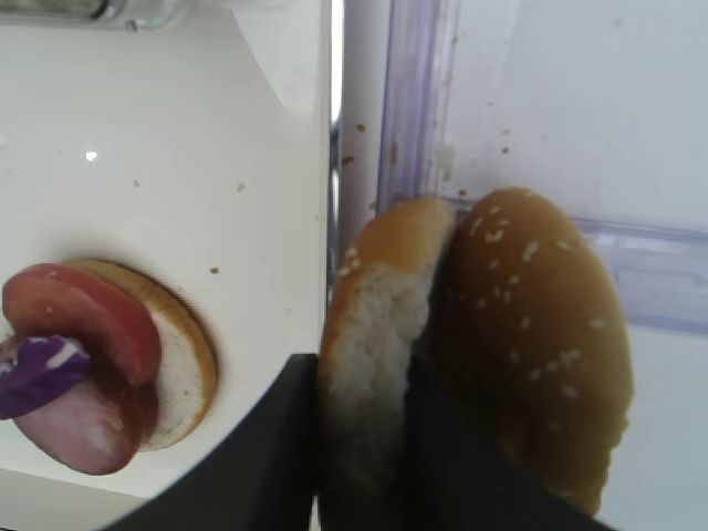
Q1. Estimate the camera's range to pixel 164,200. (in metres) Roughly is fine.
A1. about 0.19m

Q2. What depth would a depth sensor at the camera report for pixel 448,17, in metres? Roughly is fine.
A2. about 0.15m

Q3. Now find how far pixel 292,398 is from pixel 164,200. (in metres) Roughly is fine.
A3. about 0.12m

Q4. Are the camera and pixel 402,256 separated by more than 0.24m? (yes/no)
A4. no

